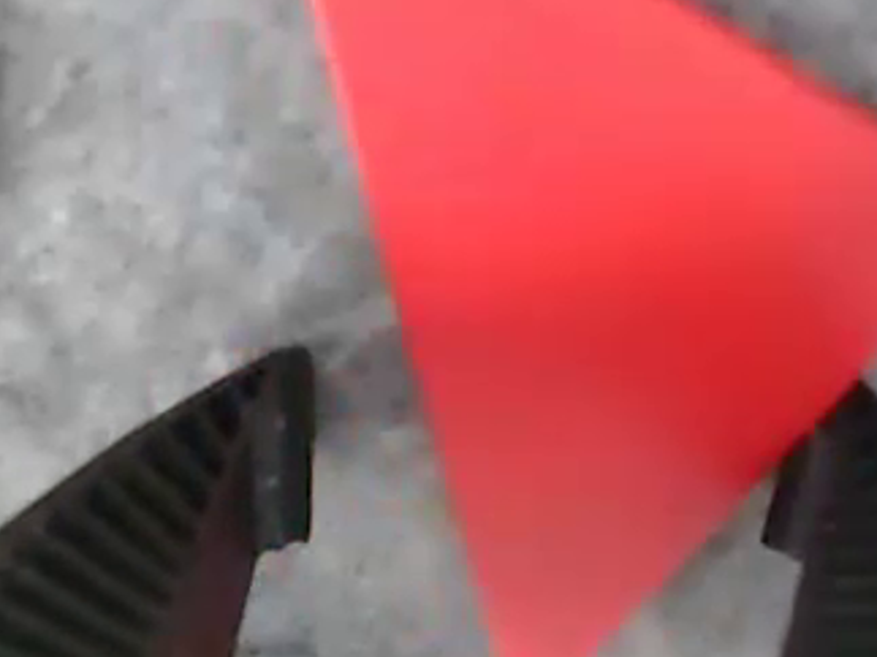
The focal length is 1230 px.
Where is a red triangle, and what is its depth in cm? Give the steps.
Pixel: (658, 242)
Endpoints: (378, 232), (843, 101)
Apparent size = sqrt((843 - 378)^2 + (232 - 101)^2) = 483 px
Physical size: about 3.6 cm
Depth = focal length * physical size / apparent size = 1230 * 3.6 / 483 = 9.2 cm
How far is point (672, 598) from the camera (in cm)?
12.4
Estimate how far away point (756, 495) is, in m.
0.118
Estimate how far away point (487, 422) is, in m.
0.104
